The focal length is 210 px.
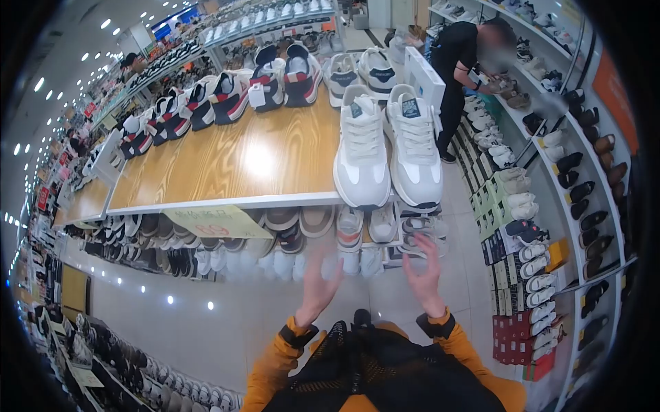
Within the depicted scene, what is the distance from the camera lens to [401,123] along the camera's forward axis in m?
0.341

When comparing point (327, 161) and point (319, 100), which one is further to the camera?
point (319, 100)

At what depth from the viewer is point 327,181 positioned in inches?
16.72

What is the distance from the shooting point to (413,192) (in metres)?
0.332

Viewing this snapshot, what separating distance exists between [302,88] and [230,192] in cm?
33.0

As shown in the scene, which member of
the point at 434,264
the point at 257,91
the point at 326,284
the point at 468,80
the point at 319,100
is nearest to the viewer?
the point at 434,264

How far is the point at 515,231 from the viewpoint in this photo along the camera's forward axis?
90.6 centimetres

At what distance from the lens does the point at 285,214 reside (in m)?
0.575

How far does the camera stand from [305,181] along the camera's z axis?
1.409ft

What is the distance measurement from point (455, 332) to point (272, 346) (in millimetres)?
388

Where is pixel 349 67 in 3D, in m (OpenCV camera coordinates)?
(0.070, -0.354, 0.465)

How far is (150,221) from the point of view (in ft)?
2.261

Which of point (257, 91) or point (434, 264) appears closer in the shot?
point (434, 264)

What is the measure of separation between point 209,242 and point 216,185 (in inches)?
15.14

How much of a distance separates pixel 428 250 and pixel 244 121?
568mm

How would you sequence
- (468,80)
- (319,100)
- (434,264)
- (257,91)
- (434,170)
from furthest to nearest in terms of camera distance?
(468,80)
(319,100)
(257,91)
(434,264)
(434,170)

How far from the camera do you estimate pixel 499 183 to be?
1.112 m

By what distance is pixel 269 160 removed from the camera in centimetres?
46.5

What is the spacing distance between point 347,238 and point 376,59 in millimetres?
547

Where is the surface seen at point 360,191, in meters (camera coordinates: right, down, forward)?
(0.063, -0.021, 0.349)

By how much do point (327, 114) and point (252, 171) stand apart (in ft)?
0.787

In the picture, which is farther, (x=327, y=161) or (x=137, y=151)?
(x=137, y=151)

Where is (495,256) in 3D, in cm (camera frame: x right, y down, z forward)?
(125.7, 38.8, 112.4)
